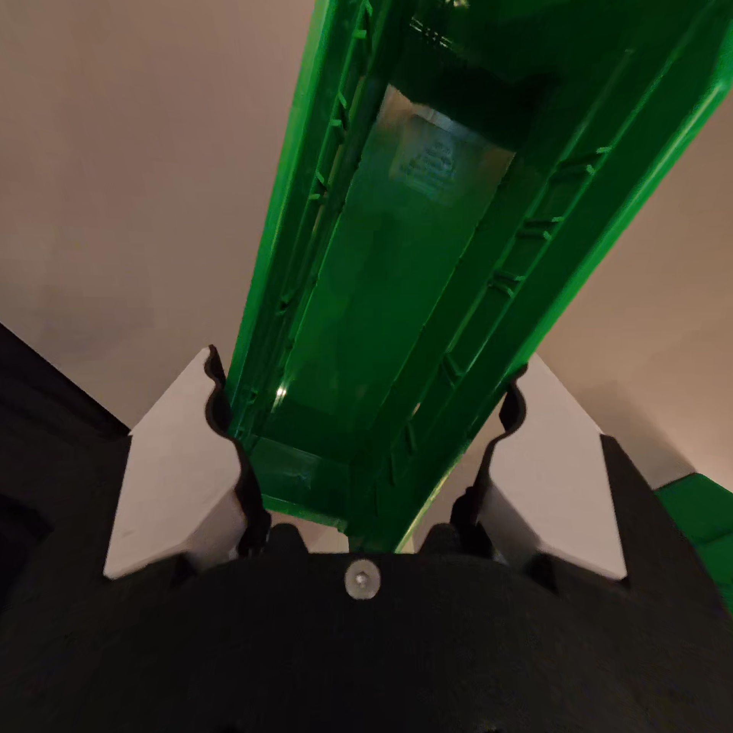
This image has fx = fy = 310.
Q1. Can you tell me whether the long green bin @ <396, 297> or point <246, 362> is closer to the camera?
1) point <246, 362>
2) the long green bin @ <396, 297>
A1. 1)

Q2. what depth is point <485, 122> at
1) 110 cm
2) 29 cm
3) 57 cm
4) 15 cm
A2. 4)

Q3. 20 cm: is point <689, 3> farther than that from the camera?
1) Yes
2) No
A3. 2)

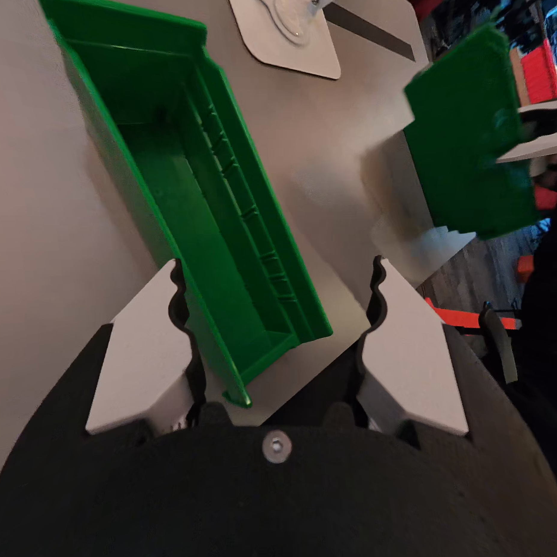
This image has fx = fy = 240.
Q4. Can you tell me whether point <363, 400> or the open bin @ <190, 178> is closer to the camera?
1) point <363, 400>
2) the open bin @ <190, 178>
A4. 1)

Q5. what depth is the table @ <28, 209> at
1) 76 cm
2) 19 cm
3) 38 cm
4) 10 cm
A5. 2)

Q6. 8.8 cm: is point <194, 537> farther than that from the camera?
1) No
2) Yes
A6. 1)

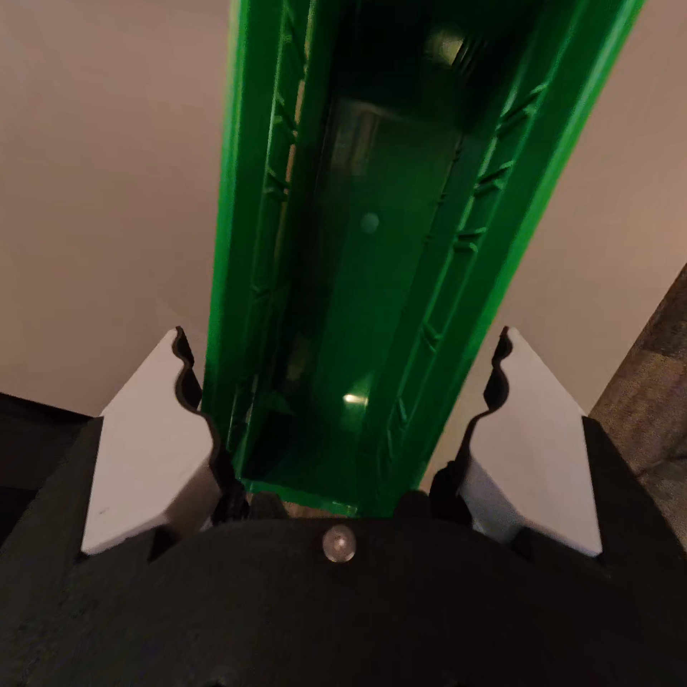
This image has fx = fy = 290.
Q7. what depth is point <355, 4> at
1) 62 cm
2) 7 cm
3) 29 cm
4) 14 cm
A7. 4)

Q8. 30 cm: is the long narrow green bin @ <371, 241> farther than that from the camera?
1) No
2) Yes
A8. 1)

